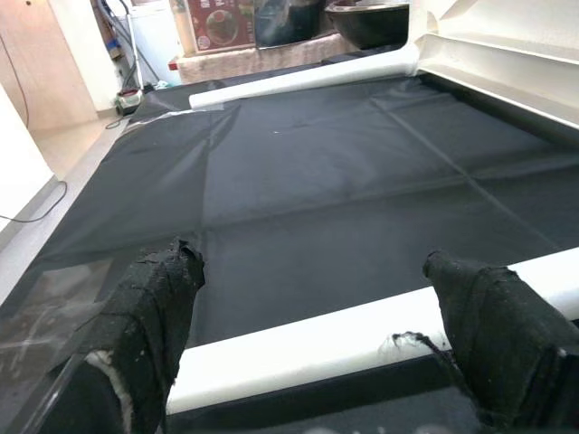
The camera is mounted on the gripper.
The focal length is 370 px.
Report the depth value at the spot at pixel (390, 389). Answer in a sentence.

It's 0.174 m away.

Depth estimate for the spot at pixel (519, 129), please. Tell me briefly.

0.403 m from the camera.

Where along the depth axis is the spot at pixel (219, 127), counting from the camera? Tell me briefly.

Approximately 0.521 m.

